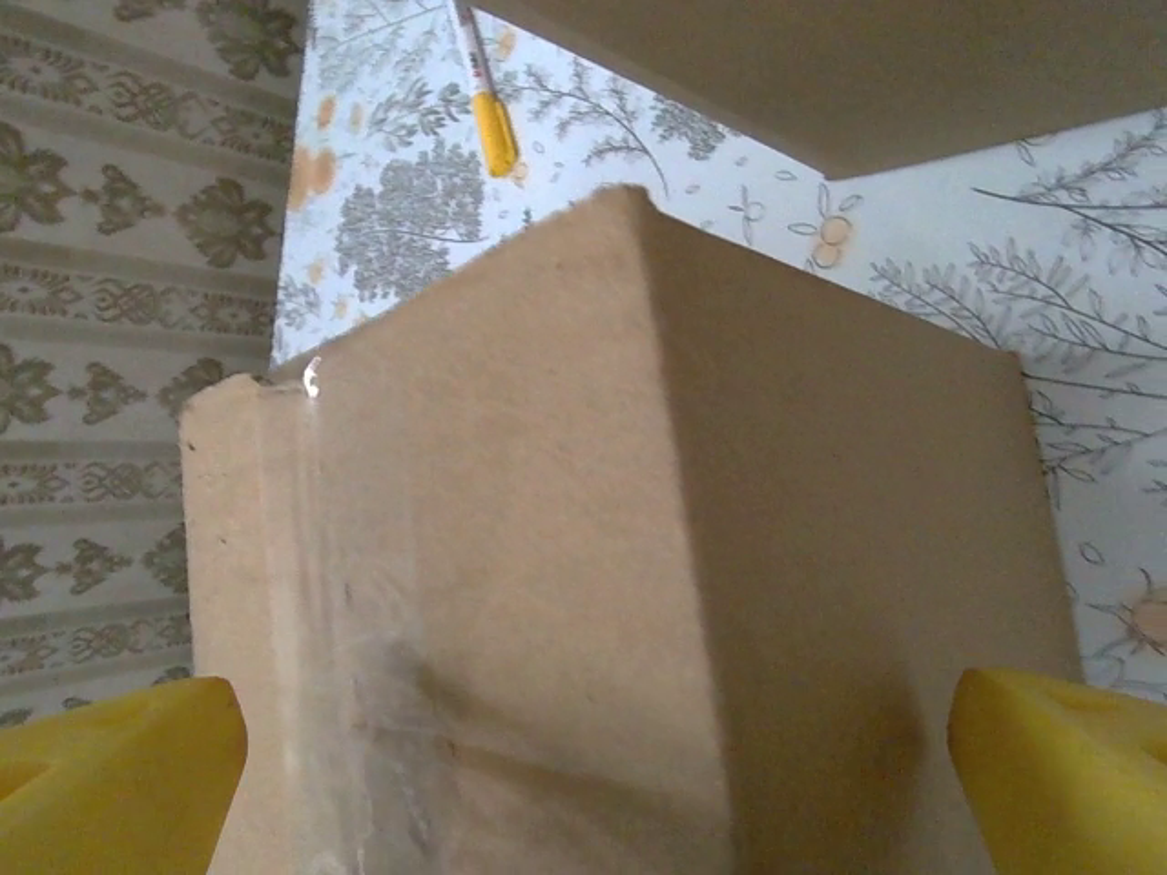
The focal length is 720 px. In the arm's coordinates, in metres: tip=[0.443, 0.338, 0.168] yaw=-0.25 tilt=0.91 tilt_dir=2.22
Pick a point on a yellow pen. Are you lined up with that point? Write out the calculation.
Yellow pen: pixel (491, 126)
Spot straight below the gripper: (597, 708)
Gap right in the picture ≈ -0.192 m
Gap up in the picture ≈ 0.202 m
Picture right, in the arm's axes = (cos(yaw), sin(yaw)) = (cos(-0.25), sin(-0.25)) = (0.969, -0.247)
Picture up, in the arm's axes = (-sin(yaw), cos(yaw)) = (0.247, 0.969)
Move = gap right × picture right + gap up × picture up = -0.192 × (0.969, -0.247) + 0.202 × (0.247, 0.969) = (-0.136, 0.243) m
Target = tip + move = (0.443, 0.338) + (-0.136, 0.243) = (0.307, 0.581) m
Distance to move = √((-0.136)² + 0.243²) = 0.278 m
Lined up (within 0.02 m)? 0.278 ≥ 0.02, so no
